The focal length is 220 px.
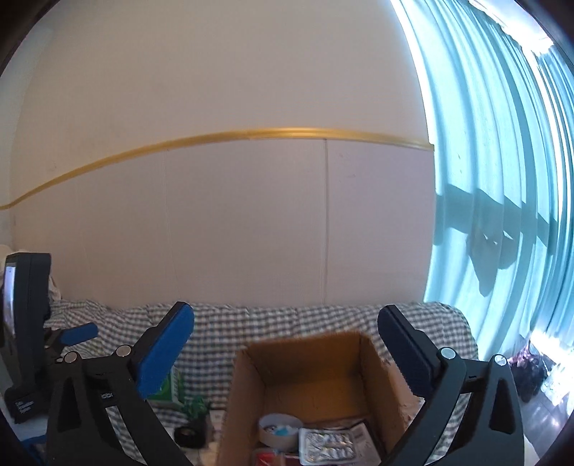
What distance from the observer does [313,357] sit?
0.366 meters

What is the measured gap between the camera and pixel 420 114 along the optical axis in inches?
18.63

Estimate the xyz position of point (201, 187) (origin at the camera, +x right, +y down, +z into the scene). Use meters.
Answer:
(-0.207, -0.127, 0.502)

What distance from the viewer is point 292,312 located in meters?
0.515

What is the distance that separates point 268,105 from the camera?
467 mm

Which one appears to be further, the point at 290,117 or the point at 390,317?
the point at 290,117

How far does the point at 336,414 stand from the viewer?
1.023ft

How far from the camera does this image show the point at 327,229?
531 mm

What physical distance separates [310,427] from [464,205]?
803 mm

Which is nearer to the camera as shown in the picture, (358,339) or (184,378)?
(358,339)

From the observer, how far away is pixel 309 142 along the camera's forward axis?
489 mm

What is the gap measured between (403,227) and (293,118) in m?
0.399

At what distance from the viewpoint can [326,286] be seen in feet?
1.842

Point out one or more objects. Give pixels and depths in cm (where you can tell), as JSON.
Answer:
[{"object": "cardboard box", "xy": [305, 373], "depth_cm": 38.3}, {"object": "silver blister pack", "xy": [328, 445]}, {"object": "teal curtain", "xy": [502, 215]}, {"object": "green box", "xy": [169, 391], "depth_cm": 31.8}, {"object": "tape roll", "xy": [280, 427], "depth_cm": 27.9}]

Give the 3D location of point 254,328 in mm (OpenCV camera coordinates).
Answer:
(-72, 204, 474)

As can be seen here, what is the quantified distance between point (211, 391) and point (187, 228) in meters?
0.400

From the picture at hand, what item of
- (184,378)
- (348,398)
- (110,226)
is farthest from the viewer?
(110,226)

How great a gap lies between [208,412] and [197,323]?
21.9cm
